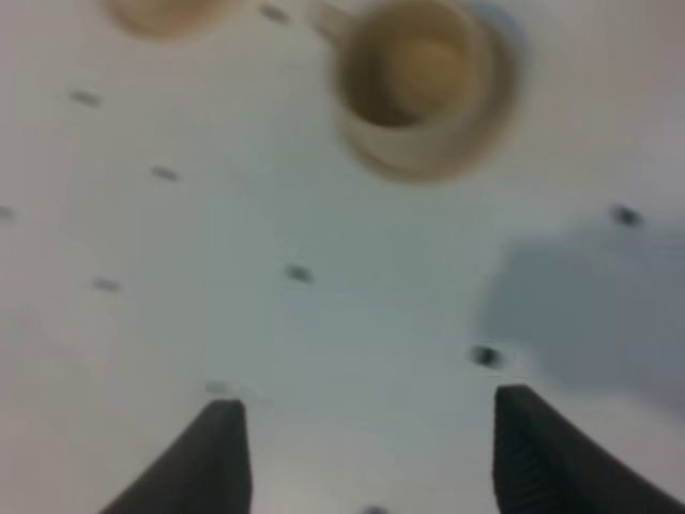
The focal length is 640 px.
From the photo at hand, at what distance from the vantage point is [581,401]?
0.742 feet

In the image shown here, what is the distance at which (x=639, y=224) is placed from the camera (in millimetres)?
226

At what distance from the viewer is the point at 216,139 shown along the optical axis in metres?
0.282

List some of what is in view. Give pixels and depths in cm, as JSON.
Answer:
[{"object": "blurred teacup", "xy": [416, 79], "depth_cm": 24.7}]

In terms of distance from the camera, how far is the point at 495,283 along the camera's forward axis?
0.240 meters

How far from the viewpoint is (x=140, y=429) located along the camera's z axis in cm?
27.5

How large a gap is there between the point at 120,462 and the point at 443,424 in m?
0.139

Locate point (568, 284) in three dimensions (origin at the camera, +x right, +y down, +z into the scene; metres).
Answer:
(0.082, 0.008, 0.232)

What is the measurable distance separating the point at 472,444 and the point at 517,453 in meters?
0.137

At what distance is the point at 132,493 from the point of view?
0.284 feet

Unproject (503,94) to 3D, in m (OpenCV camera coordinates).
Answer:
(0.060, -0.061, 0.239)

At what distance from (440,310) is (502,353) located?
0.027 m

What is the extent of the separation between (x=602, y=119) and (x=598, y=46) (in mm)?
28

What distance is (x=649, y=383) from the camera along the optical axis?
8.62 inches

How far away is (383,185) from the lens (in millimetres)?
257
